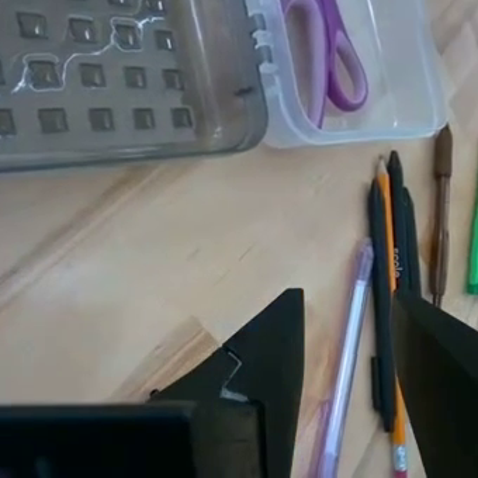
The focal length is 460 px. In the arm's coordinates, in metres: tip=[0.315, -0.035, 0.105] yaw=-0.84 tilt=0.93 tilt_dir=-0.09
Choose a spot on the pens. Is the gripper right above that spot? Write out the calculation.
Pens: pixel (345, 366)
Going straight down, the gripper lands at: (153, 321)
Error right in the picture ≈ 0.107 m
Error up in the picture ≈ -0.020 m
Picture right, in the arm's axes = (cos(yaw), sin(yaw)) = (cos(-0.84), sin(-0.84)) = (0.667, -0.745)
Picture up, in the arm's axes = (-sin(yaw), cos(yaw)) = (0.745, 0.667)
Move = error right × picture right + error up × picture up = 0.107 × (0.667, -0.745) + (-0.020) × (0.745, 0.667) = (0.056, -0.093) m
Target = tip + move = (0.315, -0.035) + (0.056, -0.093) = (0.371, -0.128) m
Length of the move = √(0.056² + (-0.093)²) = 0.109 m
Lined up (within 0.02 m)? 0.109 ≥ 0.02, so no
